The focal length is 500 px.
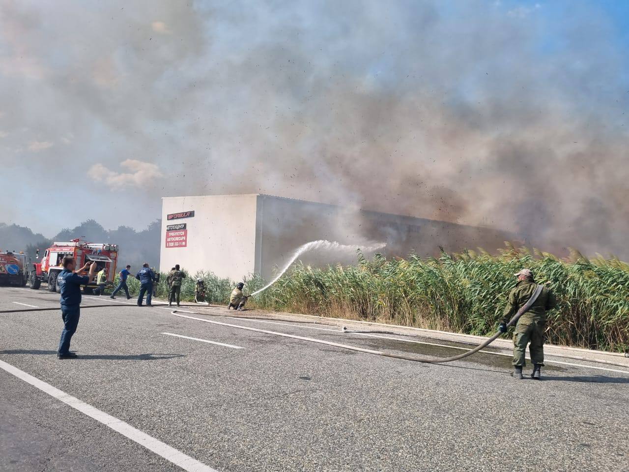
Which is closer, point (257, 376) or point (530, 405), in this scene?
point (530, 405)

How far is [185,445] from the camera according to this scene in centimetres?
371

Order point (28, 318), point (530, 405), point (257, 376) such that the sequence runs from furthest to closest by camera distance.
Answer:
point (28, 318), point (257, 376), point (530, 405)

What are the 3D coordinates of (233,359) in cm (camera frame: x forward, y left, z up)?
(706, 113, -172)

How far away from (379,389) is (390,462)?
2.10 metres

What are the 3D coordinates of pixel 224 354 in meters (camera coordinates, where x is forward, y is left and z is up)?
(7.44, 1.32, -1.74)

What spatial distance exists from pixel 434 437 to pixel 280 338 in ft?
18.6

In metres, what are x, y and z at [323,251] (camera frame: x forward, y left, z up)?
(21.28, -0.36, -0.65)

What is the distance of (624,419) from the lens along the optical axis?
4.70m

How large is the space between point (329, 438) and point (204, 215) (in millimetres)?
19361

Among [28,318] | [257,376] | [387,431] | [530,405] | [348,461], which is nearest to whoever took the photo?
[348,461]

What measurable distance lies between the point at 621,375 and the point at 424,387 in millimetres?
3381

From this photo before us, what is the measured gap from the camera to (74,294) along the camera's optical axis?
715 centimetres

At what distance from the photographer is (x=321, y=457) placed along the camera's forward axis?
3.52 meters

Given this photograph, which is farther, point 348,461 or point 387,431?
point 387,431

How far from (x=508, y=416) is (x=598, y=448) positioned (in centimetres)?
89

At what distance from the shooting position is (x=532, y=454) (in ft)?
12.1

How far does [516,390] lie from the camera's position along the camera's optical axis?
5746mm

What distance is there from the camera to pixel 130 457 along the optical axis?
3.46 m

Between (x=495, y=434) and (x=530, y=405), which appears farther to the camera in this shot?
(x=530, y=405)

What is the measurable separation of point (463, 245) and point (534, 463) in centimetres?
2446

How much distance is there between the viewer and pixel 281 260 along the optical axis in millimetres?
20703

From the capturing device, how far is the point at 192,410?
455 cm
